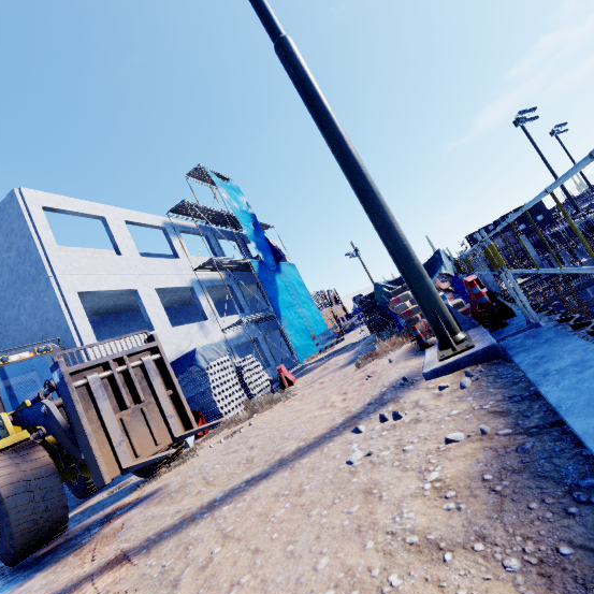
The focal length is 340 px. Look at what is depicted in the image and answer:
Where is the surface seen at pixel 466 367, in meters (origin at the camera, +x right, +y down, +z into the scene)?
(2.11, 0.88, 4.27)

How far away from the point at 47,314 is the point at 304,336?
51.9 ft

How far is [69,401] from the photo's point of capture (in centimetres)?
564

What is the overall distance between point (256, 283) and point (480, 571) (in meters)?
25.8

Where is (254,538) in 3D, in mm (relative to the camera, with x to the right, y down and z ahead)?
(-342, 1924, 2775)

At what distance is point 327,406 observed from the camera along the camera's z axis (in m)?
6.54

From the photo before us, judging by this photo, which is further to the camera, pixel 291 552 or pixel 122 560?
pixel 122 560

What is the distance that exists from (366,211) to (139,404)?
531 cm

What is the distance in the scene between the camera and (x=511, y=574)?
1.41 m

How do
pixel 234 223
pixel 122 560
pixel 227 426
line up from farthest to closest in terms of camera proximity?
pixel 234 223 → pixel 227 426 → pixel 122 560

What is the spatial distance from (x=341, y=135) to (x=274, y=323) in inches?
847

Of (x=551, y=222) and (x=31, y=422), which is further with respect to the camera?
(x=551, y=222)

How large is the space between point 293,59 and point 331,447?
19.0 feet

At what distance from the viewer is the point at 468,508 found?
6.15 ft

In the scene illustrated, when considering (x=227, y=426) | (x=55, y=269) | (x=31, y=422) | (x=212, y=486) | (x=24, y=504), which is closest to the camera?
(x=212, y=486)

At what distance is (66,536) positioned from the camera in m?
6.71

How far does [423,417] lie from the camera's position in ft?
11.2

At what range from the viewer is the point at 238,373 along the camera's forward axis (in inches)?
508

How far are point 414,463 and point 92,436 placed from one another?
5133 millimetres

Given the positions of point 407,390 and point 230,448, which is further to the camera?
point 230,448

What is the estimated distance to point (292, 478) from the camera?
11.9 feet

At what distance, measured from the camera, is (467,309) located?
7788 millimetres

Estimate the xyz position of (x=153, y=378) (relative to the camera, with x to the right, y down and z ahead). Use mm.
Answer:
(-2760, 1566, 6661)
